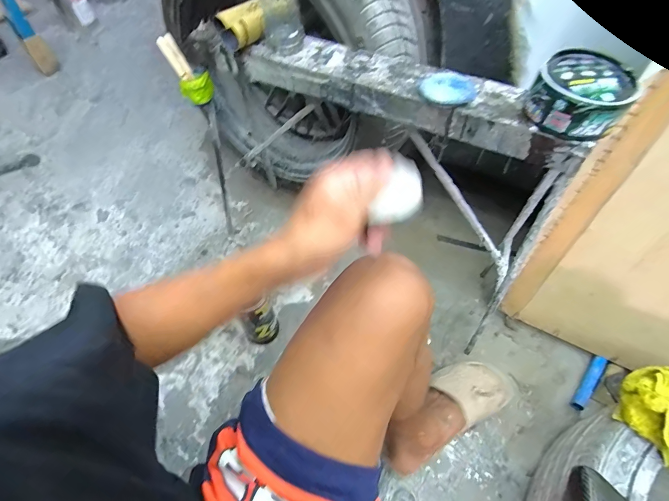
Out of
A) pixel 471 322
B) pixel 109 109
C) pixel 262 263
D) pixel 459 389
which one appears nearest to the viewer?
pixel 262 263

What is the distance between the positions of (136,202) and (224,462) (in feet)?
3.144

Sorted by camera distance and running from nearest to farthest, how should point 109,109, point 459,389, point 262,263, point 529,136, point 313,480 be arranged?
point 262,263
point 313,480
point 529,136
point 459,389
point 109,109

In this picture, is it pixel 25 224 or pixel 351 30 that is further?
pixel 25 224

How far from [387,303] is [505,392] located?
55.6 centimetres

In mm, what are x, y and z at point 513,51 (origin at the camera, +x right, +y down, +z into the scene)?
(339, -378, 675)

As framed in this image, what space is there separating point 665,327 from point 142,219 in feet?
4.267

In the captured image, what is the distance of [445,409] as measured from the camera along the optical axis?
65.8cm

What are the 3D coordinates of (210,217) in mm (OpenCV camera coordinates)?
(-383, -101, 1096)

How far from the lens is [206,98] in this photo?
2.353ft

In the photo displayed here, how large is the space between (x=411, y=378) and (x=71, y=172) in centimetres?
130.5

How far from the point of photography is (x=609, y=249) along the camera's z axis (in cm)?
64.4

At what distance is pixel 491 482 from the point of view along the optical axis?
68.9cm

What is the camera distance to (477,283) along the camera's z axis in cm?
93.8

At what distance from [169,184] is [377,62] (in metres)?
0.844

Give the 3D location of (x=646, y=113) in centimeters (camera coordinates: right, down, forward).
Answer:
(44.1, -19.3, 50.2)

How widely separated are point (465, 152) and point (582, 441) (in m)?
0.692

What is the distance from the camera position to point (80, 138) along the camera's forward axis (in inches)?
51.25

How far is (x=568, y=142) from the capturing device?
470 mm

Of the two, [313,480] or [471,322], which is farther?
[471,322]

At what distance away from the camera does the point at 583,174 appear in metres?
0.587

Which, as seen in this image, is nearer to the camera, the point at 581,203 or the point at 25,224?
the point at 581,203

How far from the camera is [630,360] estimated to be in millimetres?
758
